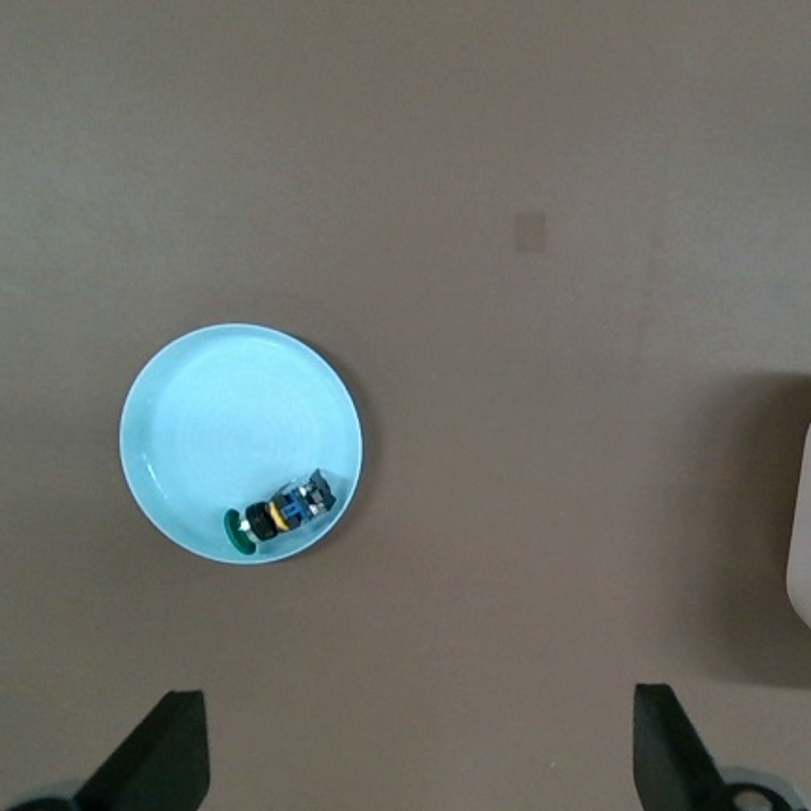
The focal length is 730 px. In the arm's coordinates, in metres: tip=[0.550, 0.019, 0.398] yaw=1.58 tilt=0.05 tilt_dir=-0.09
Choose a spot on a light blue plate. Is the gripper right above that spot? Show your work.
Light blue plate: at (234, 412)
Spot straight below the gripper: (460, 437)
Offset right in the image ≈ -0.176 m
Offset up in the image ≈ 0.023 m
Image right, in the arm's axes = (cos(yaw), sin(yaw)) = (cos(1.58), sin(1.58)) = (-0.009, 1.000)
Image up, in the arm's axes = (-sin(yaw), cos(yaw)) = (-1.000, -0.009)
Move = offset right × image right + offset up × image up = -0.176 × (-0.009, 1.000) + 0.023 × (-1.000, -0.009) = (-0.021, -0.176) m
Goal = tip + move = (0.550, 0.019) + (-0.021, -0.176) = (0.529, -0.157) m
Distance to move = √((-0.021)² + (-0.176)²) = 0.177 m
Lined up (within 0.02 m)? 0.177 ≥ 0.02, so no
